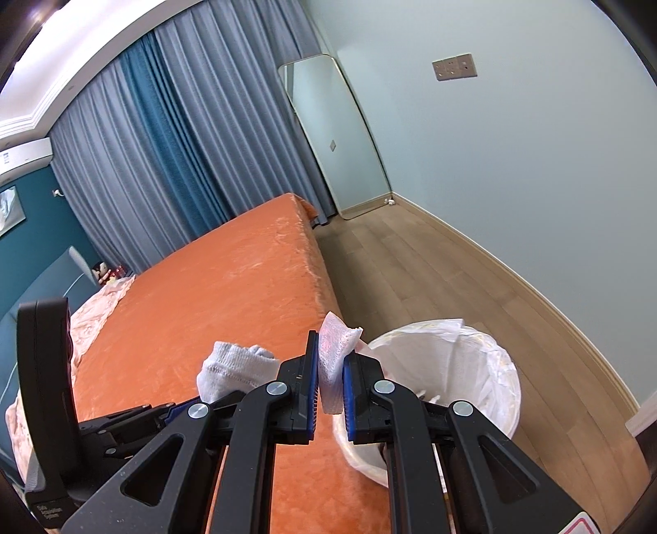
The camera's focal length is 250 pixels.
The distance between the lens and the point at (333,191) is 2.07 m.
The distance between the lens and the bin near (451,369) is 0.40 m.
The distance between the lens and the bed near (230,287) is 0.81 m.
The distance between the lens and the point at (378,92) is 1.34 m.
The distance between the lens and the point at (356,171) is 2.03 m.
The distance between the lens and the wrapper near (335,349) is 0.11 m.
